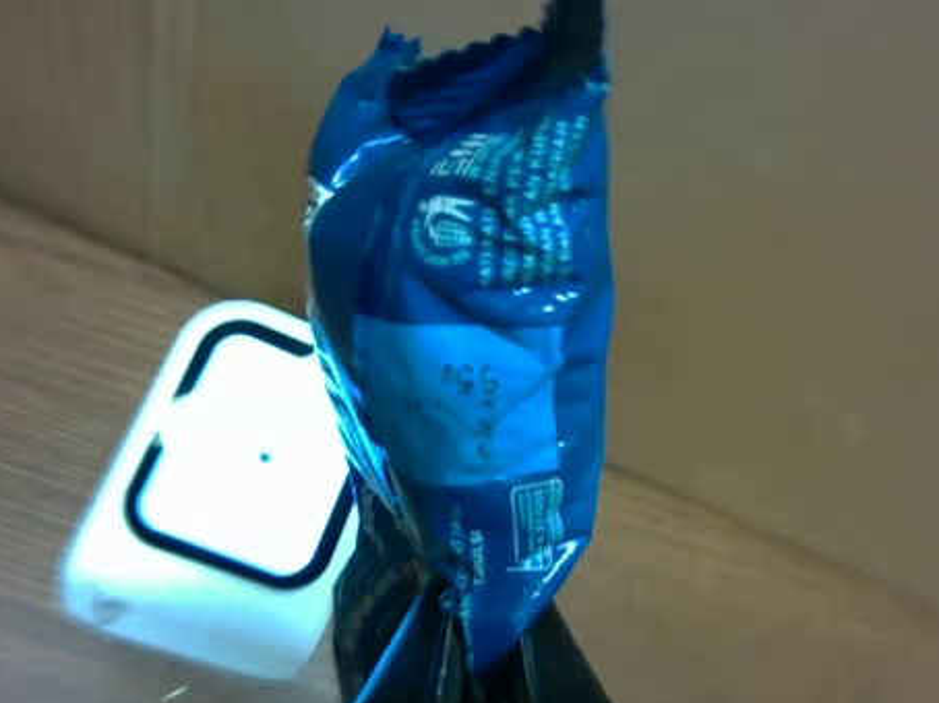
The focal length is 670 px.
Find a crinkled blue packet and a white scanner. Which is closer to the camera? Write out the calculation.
Crinkled blue packet: pixel (460, 166), depth ≈ 7.0 cm
White scanner: pixel (216, 534), depth ≈ 22.8 cm
Comparison: 7.0 < 22.8
Closer: crinkled blue packet
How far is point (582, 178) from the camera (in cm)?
7.0
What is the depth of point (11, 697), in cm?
23.8
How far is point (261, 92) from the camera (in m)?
0.244
